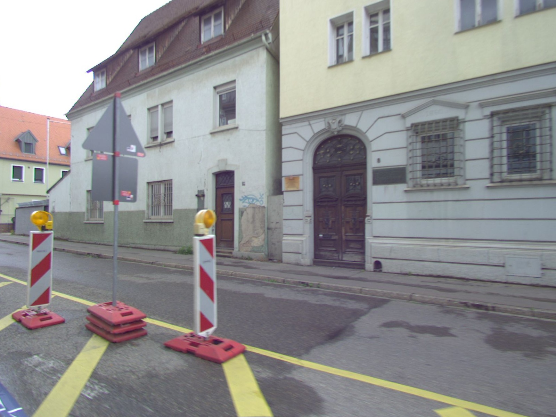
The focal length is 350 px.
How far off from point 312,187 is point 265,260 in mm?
2633

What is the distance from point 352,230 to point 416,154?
8.53ft

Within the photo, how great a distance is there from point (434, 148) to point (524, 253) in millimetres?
2883

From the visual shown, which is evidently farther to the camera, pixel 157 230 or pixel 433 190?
pixel 157 230

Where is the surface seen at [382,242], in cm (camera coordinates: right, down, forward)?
(266, 85, 902)

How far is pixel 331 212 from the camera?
33.7ft

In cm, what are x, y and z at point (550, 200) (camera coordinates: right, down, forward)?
(550, -16, 726)

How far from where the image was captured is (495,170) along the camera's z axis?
25.6 feet

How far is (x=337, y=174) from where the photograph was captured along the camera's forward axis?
33.5ft

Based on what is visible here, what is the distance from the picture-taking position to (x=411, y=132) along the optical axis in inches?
346

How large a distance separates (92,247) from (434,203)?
14.0 meters

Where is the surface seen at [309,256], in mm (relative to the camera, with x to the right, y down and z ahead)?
(916, 1362, 10213)

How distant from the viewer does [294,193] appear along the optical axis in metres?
10.6

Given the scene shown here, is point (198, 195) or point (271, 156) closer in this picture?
point (271, 156)

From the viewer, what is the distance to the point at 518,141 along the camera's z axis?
7.60m

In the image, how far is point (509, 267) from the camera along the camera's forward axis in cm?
751

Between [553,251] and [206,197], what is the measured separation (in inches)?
388

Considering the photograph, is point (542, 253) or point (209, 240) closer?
point (542, 253)

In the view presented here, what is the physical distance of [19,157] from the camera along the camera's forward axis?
32611 millimetres

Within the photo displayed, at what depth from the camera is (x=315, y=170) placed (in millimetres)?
10526

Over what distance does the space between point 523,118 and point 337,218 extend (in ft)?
15.8

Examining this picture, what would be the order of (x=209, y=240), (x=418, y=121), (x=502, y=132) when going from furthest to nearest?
(x=209, y=240) > (x=418, y=121) > (x=502, y=132)

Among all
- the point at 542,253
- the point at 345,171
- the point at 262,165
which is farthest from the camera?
the point at 262,165
